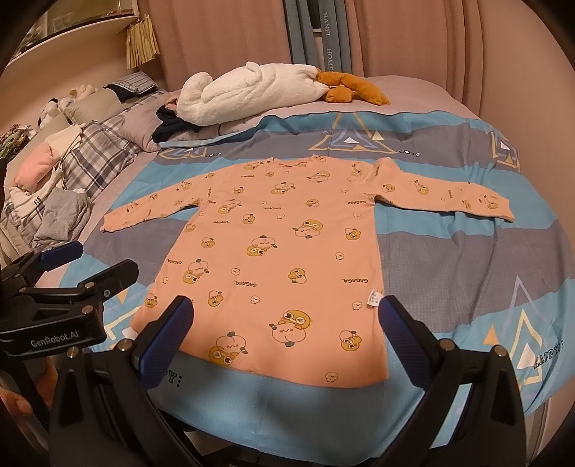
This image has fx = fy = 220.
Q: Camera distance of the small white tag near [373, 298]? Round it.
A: 25 centimetres.
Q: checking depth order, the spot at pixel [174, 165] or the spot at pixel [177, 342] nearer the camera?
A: The spot at pixel [177, 342].
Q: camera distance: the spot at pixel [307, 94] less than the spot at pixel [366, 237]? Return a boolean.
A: False
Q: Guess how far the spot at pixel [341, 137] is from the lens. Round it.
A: 59 centimetres.
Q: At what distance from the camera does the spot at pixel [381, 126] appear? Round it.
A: 55 centimetres.
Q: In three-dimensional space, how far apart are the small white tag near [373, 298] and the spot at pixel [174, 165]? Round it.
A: 71 centimetres.
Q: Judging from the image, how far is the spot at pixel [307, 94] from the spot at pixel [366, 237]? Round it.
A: 62 centimetres.
